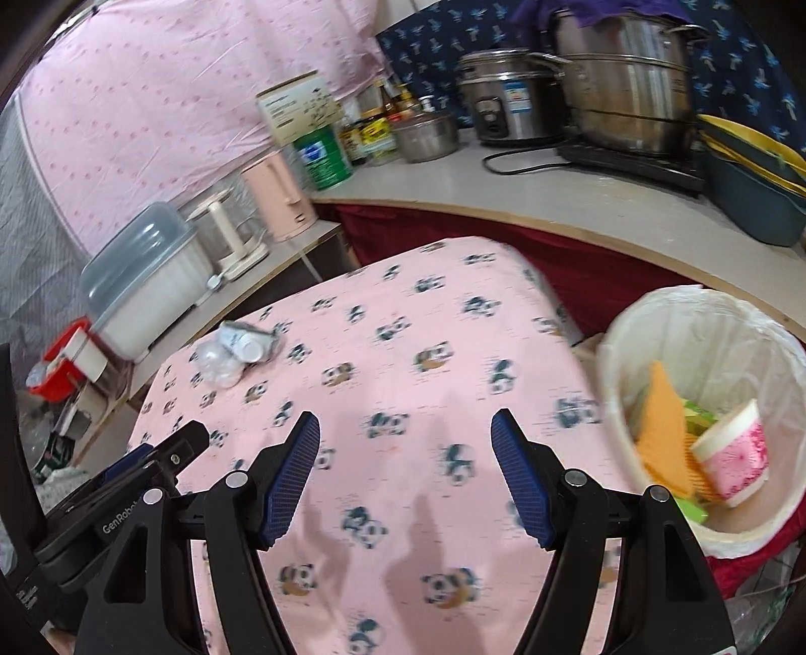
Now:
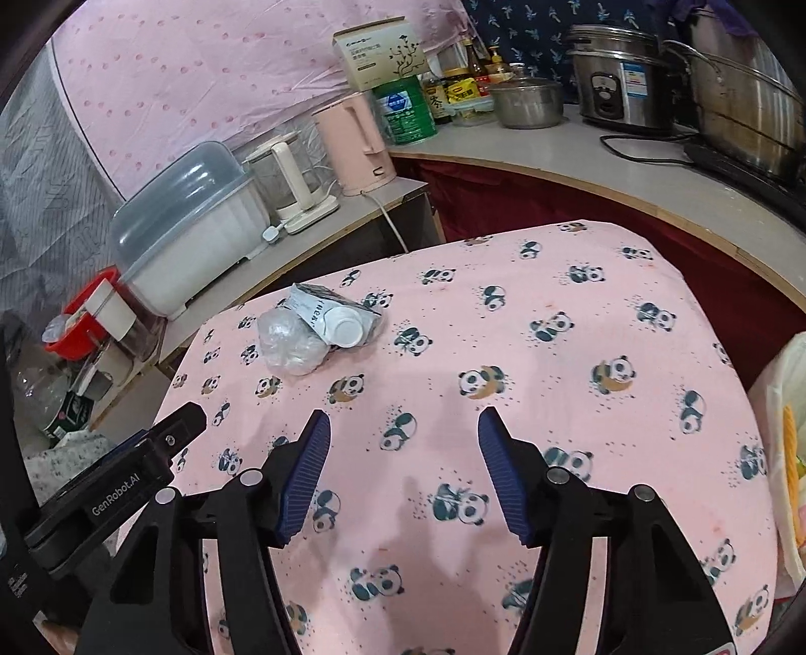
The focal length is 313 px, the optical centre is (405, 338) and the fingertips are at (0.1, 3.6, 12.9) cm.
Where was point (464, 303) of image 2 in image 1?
[336, 321]
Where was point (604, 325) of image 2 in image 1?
[432, 321]
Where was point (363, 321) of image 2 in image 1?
[264, 342]
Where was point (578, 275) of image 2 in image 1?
[421, 287]
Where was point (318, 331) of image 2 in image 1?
[235, 353]
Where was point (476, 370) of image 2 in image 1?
[334, 367]
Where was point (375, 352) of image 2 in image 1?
[275, 365]
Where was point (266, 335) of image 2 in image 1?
[201, 359]
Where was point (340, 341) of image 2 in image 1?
[248, 358]
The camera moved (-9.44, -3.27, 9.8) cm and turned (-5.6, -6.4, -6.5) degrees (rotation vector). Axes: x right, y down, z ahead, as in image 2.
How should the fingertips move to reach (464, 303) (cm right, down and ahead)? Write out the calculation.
In image 1: (336, 321)
Lens distortion: small
Corrected for the turn = (336, 321) rotated by (5.6, 6.4, 6.5) degrees = (375, 285)
Disparity in x = 375 - 464 = -89 px
Pixels from centre = 375 - 405 = -30 px
Depth = (focal length * move right - pixels from centre * move ahead) / disparity = (313 * (-9.44) - (-30) * 9.8) / (-89) = (-2954.72 - (-294)) / (-89) = -2660.72 / (-89) = 29.9 cm
Right of the camera ≈ 5.8 cm
Down from the camera ≈ -3.4 cm
From the fingertips = (right, down, depth) - fingertips = (5.8, -3.4, 29.9) - (0.1, 3.6, 12.9) = (5.7, -7.0, 17.0) cm
Would closing now pinch that exact spot? no
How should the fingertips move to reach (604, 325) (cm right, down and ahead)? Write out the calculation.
In image 1: (432, 321)
Lens distortion: too large to triangulate
Estimated depth ≈ 21.8 cm
Right of the camera ≈ 16.3 cm
Down from the camera ≈ -1.1 cm
From the fingertips = (right, down, depth) - fingertips = (16.3, -1.1, 21.8) - (0.1, 3.6, 12.9) = (16.2, -4.7, 8.9) cm
Would closing now pinch that exact spot? no
